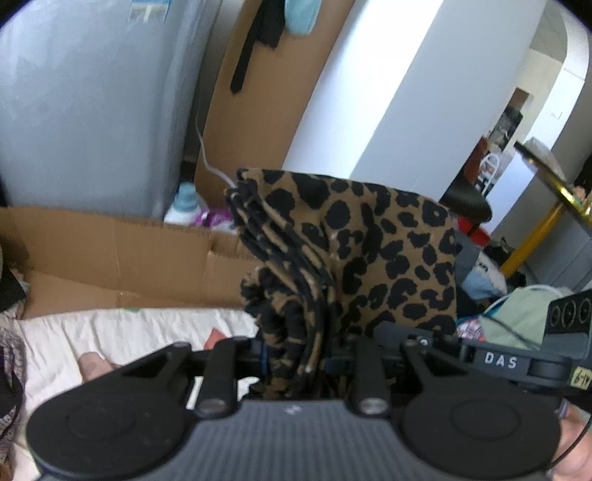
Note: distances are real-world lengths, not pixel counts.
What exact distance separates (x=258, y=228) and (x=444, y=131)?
0.417m

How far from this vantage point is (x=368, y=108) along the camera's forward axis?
0.375m

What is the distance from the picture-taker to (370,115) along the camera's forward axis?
375 mm

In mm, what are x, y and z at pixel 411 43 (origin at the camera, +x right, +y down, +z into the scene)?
(158, -308, 263)

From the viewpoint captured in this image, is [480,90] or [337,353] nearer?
[337,353]

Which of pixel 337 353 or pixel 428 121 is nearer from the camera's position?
pixel 337 353

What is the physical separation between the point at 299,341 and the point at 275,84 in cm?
65.3

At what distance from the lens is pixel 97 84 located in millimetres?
284

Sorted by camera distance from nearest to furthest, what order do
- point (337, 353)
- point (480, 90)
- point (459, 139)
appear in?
point (337, 353) → point (480, 90) → point (459, 139)

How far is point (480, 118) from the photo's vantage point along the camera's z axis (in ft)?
1.117

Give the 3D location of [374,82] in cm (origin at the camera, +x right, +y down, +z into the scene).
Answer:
(12.1, -28.9, 35.2)

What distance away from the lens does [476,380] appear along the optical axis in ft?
0.204

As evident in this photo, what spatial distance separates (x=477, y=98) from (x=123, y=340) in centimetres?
81.8

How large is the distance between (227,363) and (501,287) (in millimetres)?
964

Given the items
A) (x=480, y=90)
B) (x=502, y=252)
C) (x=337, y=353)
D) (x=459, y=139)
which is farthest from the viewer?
(x=502, y=252)

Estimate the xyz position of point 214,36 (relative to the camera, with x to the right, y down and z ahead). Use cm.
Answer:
(-19.8, -53.5, 45.2)

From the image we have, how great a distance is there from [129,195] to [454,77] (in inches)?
24.73

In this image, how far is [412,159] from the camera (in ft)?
1.358

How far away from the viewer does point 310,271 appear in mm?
112

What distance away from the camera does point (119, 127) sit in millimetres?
363

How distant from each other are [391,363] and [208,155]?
71.4 centimetres

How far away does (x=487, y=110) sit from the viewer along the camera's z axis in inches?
12.88

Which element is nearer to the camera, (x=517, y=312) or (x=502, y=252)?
(x=517, y=312)
